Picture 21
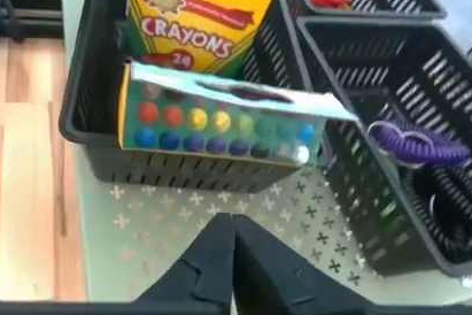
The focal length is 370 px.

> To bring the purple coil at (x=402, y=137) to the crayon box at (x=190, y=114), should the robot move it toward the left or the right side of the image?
Left.
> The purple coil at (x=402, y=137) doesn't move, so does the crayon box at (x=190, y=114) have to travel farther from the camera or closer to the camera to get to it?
Farther.
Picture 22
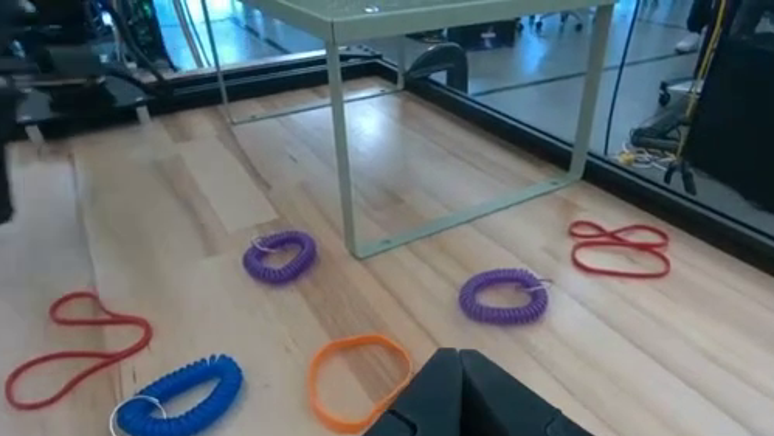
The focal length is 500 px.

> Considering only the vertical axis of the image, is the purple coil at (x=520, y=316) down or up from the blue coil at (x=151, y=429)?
Up.
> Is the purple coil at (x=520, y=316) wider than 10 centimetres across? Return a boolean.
False
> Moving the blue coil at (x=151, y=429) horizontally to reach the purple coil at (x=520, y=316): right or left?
Right.
